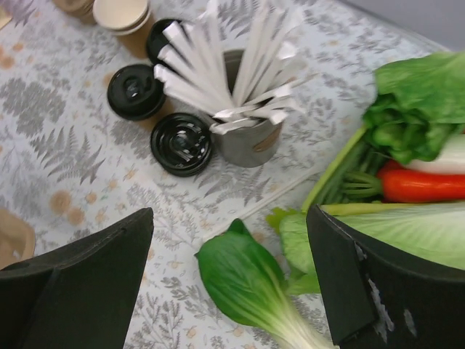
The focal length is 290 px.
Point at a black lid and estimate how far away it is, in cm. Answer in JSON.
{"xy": [182, 145], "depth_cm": 43.2}
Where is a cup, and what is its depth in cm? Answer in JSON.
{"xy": [128, 18], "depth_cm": 43.2}
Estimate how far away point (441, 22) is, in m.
0.45
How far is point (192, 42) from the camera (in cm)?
31.9
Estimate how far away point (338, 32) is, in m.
0.50
